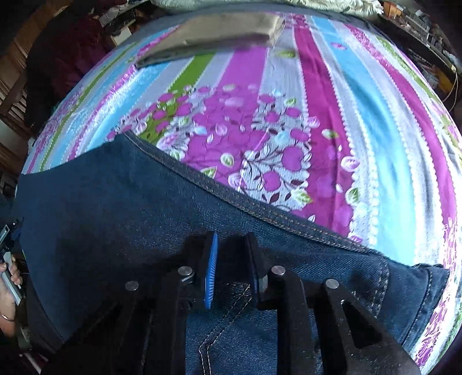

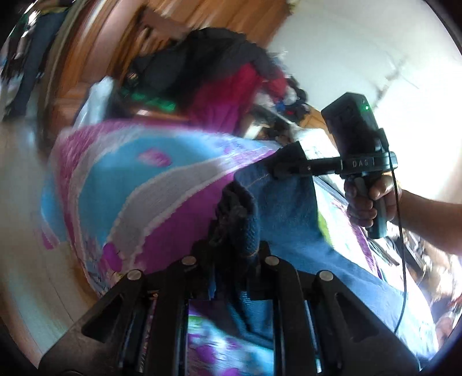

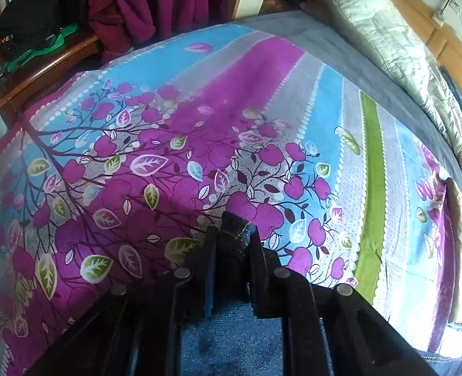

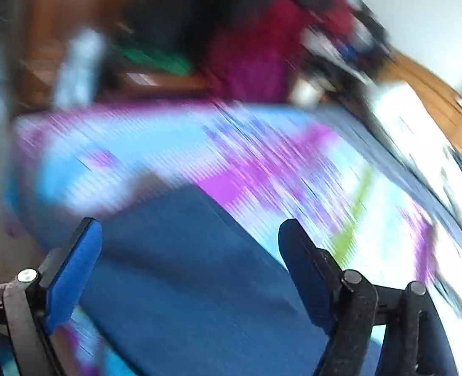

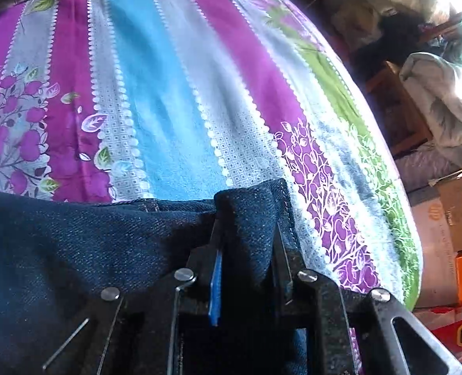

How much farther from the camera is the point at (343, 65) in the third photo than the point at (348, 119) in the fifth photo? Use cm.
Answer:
14.9
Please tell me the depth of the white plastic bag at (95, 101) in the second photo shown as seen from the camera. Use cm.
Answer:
69.3
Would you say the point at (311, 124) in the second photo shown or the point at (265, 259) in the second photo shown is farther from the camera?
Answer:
point at (311, 124) in the second photo shown
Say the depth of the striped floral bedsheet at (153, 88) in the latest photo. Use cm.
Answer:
18.5
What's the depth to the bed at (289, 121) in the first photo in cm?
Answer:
16.7
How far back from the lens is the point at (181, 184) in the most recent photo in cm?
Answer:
16.9
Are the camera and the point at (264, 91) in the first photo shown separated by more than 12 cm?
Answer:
Yes
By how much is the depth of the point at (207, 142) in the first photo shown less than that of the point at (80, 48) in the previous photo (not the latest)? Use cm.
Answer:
67.5
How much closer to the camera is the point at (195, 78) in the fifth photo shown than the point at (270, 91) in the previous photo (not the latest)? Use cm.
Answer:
87.4
